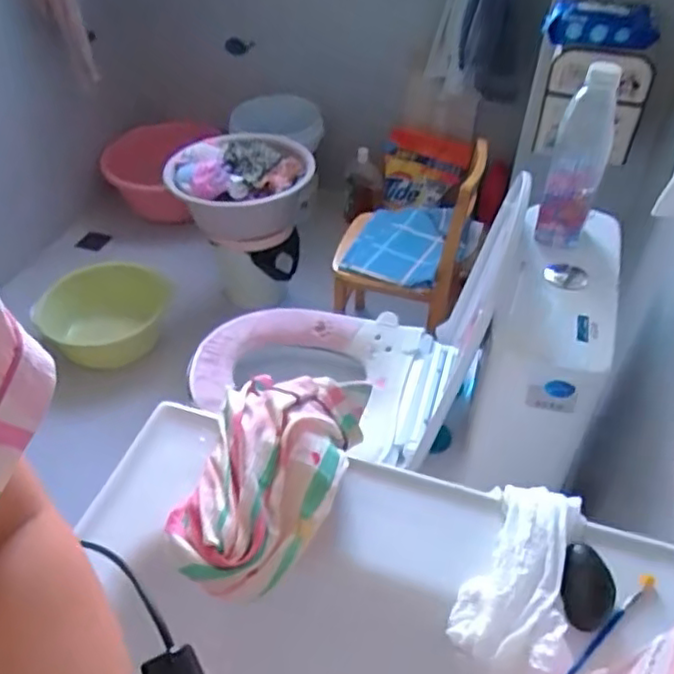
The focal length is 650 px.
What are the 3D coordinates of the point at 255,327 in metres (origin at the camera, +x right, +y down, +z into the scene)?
(-0.170, -0.019, 1.351)

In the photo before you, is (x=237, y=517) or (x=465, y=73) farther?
(x=465, y=73)

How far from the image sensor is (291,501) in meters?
0.49

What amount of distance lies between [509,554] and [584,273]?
21.59 inches

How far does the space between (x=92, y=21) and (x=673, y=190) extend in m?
2.50

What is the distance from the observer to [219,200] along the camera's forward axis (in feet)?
5.74

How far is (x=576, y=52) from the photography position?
46.57 inches

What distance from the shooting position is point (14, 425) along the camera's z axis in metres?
0.30

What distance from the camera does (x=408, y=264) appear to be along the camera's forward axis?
167.0cm

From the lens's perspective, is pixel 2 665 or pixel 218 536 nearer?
pixel 2 665

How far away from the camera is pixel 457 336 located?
3.976ft

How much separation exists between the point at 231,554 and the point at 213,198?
1.42 metres

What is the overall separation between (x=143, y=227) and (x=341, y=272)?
108.9cm

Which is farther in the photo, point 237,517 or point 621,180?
point 621,180

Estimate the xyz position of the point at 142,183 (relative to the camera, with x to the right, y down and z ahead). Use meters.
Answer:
(-0.691, -0.544, 2.308)

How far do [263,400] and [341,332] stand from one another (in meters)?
0.78

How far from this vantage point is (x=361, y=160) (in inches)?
88.43

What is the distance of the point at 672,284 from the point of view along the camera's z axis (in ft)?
3.31

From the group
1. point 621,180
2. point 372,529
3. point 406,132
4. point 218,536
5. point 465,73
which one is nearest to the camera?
point 218,536

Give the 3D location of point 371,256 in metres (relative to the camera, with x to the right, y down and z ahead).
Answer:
(0.090, -0.210, 1.703)

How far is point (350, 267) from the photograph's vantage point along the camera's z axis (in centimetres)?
164.5

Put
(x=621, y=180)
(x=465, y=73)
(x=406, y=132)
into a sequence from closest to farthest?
1. (x=621, y=180)
2. (x=465, y=73)
3. (x=406, y=132)

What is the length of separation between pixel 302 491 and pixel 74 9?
1981 millimetres
